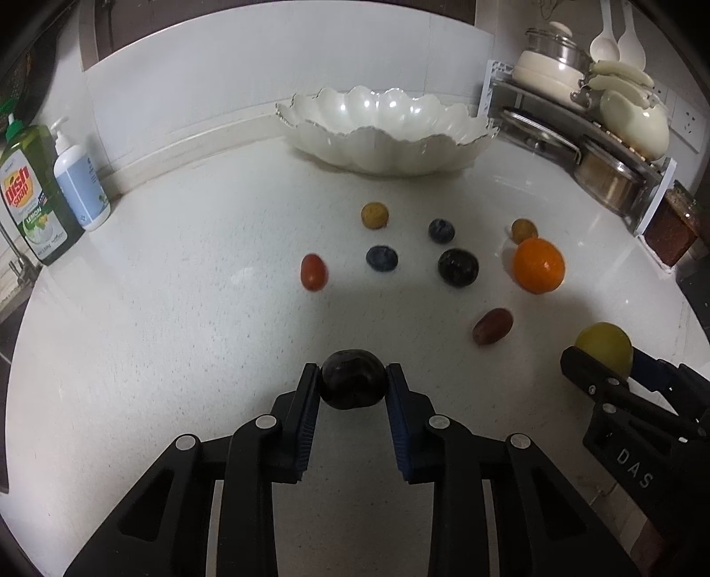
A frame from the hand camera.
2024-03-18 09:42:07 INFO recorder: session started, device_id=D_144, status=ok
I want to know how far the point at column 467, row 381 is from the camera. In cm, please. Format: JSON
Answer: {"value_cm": 14.4}
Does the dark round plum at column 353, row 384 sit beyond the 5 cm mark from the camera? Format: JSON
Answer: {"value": true}
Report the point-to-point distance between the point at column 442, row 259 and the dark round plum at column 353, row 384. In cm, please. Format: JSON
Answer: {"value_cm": 11.5}
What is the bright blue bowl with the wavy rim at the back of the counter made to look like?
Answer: The bowl with the wavy rim is white, not bright blue.
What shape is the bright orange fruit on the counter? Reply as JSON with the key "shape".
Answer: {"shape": "round"}
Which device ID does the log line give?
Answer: The log line gives the device ID as D_144.
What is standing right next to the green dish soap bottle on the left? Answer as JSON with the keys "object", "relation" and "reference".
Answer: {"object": "pump bottle", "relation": "next to", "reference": "green dish soap bottle"}
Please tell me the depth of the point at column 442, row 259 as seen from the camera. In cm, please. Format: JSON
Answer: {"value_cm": 17.8}
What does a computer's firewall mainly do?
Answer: Filters network traffic
